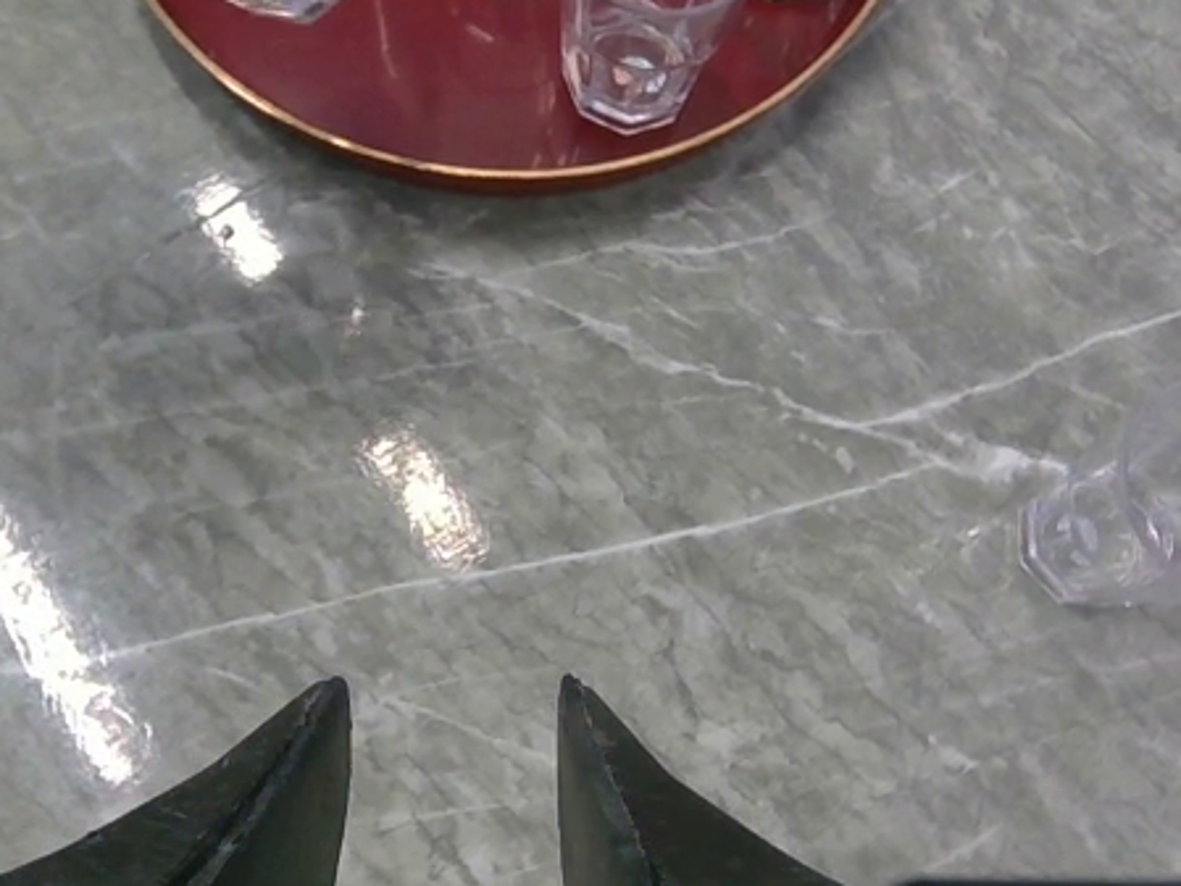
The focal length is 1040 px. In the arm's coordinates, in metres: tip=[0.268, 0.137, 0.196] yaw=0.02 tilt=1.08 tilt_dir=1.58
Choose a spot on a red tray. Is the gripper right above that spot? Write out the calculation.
Red tray: pixel (427, 74)
Spot straight below the gripper: (463, 758)
Gap right in the picture ≈ -0.014 m
Gap up in the picture ≈ 0.244 m
Picture right, in the arm's axes = (cos(yaw), sin(yaw)) = (cos(0.02), sin(0.02)) = (1.000, 0.020)
Picture up, in the arm's axes = (-sin(yaw), cos(yaw)) = (-0.020, 1.000)
Move = gap right × picture right + gap up × picture up = -0.014 × (1.000, 0.020) + 0.244 × (-0.020, 1.000) = (-0.019, 0.244) m
Goal = tip + move = (0.268, 0.137) + (-0.019, 0.244) = (0.249, 0.381) m
Distance to move = √((-0.019)² + 0.244²) = 0.245 m
Lined up (within 0.02 m)? 0.245 ≥ 0.02, so no
